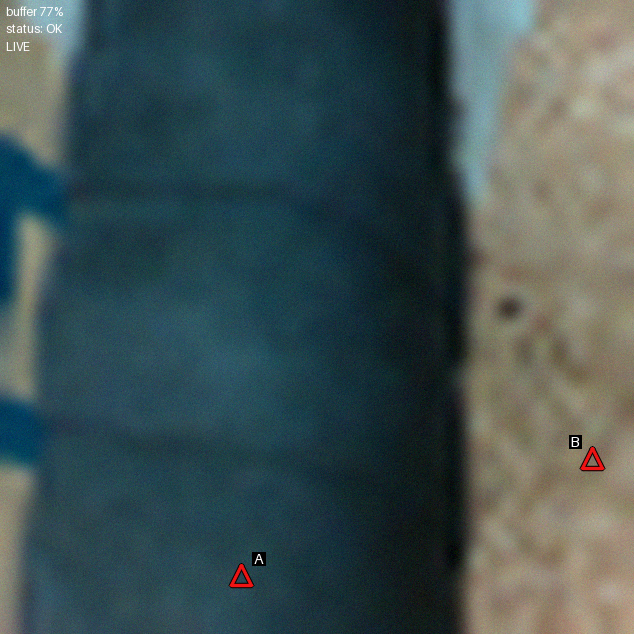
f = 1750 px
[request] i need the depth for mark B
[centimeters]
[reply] The camera is 26.2 centimetres from mark B.
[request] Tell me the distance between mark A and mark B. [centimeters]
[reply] I get 15.7 centimetres.
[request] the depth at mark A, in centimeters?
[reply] The depth is 11.3 centimetres.
